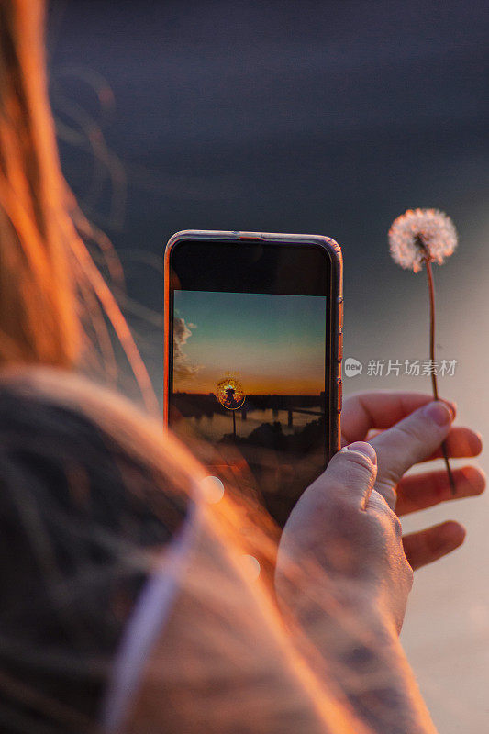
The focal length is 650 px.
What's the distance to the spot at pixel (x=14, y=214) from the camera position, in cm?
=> 12.8 centimetres
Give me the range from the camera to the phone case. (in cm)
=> 25.8 centimetres
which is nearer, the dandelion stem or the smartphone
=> the smartphone
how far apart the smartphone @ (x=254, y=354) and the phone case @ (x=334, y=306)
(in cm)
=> 3.7 centimetres
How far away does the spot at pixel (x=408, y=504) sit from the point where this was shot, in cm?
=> 34.9 centimetres
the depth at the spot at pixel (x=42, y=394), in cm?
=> 12.1 centimetres
